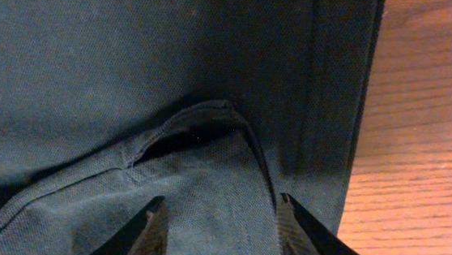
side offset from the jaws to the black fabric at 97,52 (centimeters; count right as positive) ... -5
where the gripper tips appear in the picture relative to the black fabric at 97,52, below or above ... below
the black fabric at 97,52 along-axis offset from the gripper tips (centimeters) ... 3
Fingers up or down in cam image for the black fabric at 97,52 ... up
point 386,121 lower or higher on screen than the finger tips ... higher
